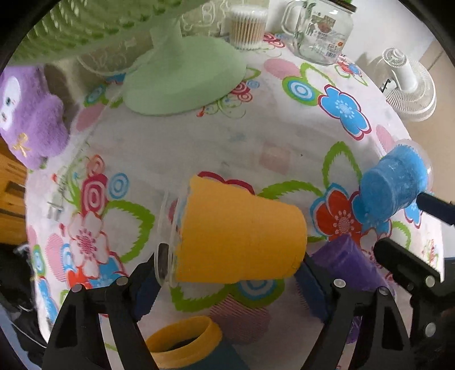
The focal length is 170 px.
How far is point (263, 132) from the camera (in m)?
0.165
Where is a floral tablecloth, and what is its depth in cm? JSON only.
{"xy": [199, 148], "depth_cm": 16.1}
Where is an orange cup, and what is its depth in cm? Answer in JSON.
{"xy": [239, 236], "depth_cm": 8.4}
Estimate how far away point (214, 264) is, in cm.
8.3
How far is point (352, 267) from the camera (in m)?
0.088
